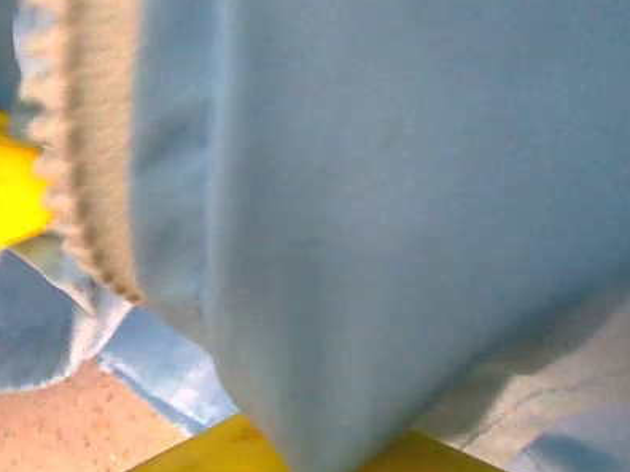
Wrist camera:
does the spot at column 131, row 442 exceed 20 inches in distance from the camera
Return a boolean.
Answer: False
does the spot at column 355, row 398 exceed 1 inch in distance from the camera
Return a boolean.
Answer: True
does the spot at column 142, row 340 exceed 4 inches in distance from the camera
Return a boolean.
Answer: True
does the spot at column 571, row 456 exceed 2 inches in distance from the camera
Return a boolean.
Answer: True
